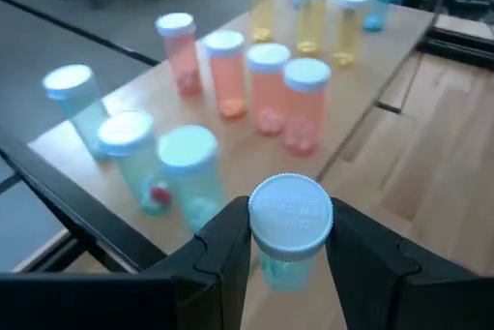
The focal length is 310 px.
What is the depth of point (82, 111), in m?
0.192
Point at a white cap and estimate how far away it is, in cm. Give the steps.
Position in the image: (291, 205)
Endpoints: (290, 173), (290, 260)
Apparent size = 260 - 173 = 87 px
Actual size ≈ 2.8 cm
Depth = focal length * actual size / apparent size = 310 * 2.8 / 87 = 10.0 cm
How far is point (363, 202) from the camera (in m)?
0.360
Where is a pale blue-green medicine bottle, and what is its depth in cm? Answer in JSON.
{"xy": [188, 150], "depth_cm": 14.0}
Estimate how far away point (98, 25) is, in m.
2.603
